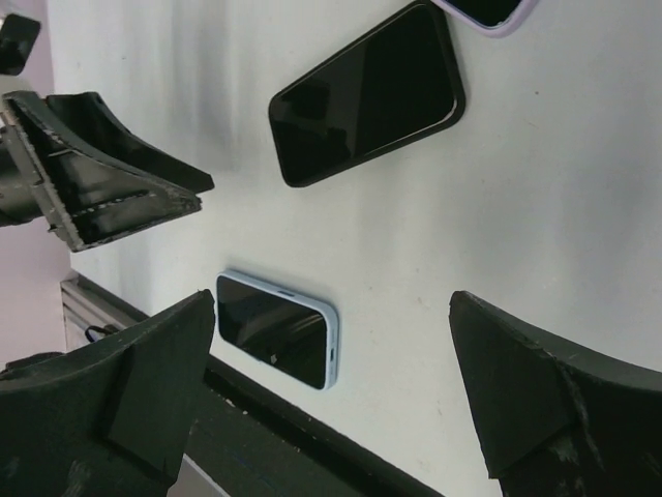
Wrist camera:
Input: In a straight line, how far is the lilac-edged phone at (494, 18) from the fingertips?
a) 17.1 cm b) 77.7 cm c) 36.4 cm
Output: a)
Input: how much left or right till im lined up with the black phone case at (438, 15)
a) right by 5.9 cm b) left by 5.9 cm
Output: a)
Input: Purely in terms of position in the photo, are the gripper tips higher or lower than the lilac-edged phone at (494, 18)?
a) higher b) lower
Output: b)
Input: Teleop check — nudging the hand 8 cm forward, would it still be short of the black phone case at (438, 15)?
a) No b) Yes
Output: b)
